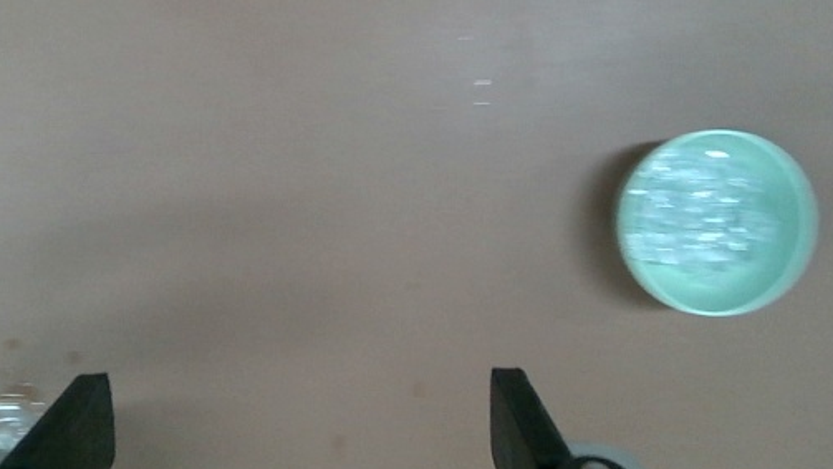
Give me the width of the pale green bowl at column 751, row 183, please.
14cm
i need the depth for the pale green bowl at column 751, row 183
48cm
